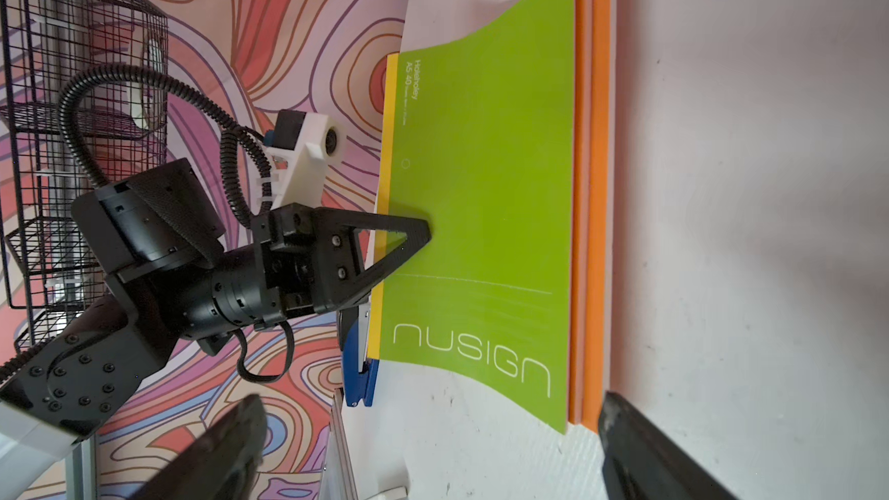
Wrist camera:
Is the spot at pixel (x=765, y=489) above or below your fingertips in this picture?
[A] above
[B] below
B
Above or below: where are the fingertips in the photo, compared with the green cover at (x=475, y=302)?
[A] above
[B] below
B
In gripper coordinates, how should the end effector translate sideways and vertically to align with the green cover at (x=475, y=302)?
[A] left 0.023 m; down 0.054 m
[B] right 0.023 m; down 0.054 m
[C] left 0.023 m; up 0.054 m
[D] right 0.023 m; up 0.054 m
B
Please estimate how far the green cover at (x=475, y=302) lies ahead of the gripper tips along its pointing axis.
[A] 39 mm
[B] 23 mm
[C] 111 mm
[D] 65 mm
C
